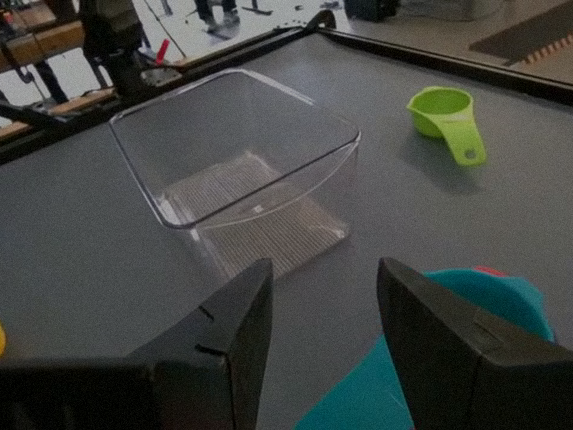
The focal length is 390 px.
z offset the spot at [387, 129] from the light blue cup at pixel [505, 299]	268 millimeters
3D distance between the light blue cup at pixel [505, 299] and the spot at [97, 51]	673 millimeters
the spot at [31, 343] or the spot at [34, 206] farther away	the spot at [34, 206]
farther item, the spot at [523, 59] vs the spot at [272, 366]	the spot at [523, 59]
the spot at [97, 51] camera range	633 millimeters
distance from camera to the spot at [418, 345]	82 millimeters
